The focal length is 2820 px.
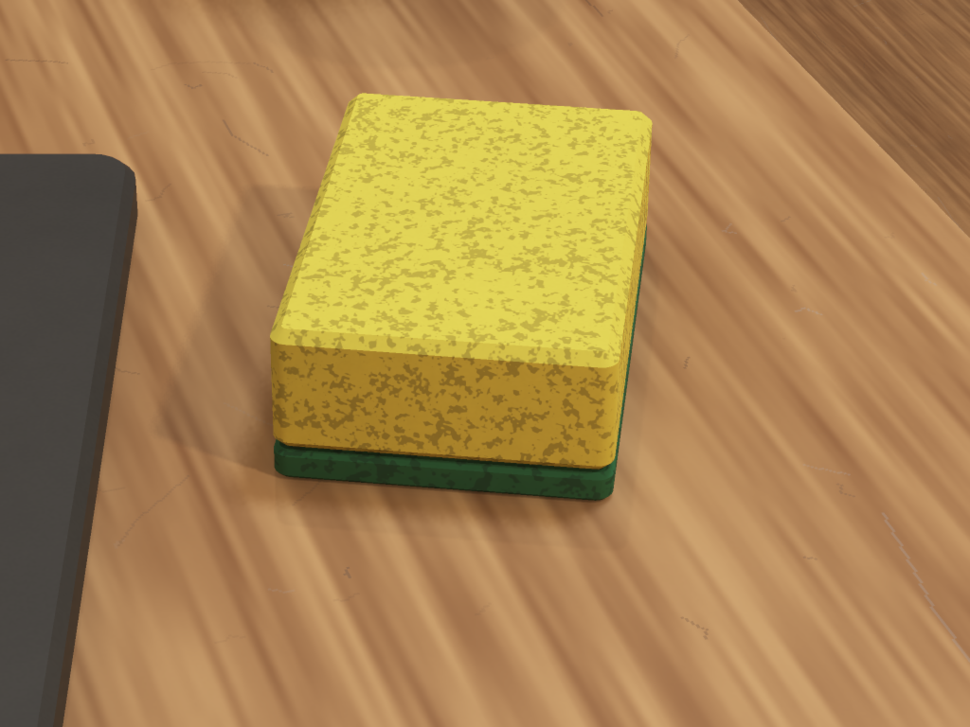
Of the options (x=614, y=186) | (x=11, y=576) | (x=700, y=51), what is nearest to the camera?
(x=11, y=576)

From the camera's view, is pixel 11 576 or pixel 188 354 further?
pixel 188 354

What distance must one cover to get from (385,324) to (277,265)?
8.0 centimetres

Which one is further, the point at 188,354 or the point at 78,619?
the point at 188,354

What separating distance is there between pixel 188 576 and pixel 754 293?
5.47 inches

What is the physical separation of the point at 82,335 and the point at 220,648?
8.3 centimetres

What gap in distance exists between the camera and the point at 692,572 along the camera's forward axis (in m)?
0.476

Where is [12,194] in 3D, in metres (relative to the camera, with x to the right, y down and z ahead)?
(-0.093, -0.033, 0.558)

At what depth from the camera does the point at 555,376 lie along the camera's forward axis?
1.573 feet

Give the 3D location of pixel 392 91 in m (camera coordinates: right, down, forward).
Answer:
(-0.020, -0.060, 0.624)

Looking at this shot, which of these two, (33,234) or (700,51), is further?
(700,51)

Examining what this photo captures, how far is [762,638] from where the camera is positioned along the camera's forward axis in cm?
46.1

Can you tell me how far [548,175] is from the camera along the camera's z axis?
1.738ft

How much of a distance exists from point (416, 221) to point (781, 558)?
93 mm

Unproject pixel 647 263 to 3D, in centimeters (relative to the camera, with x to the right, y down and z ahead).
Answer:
(3.2, -2.0, 56.2)

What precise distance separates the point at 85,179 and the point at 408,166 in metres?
0.073

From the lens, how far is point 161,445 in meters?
0.506

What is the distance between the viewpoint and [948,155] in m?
1.881

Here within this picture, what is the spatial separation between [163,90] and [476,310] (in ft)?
0.524

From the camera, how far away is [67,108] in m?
0.615

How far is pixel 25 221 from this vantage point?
549 millimetres

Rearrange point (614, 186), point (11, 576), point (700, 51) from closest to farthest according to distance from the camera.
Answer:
1. point (11, 576)
2. point (614, 186)
3. point (700, 51)

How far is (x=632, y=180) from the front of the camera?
1.734 feet
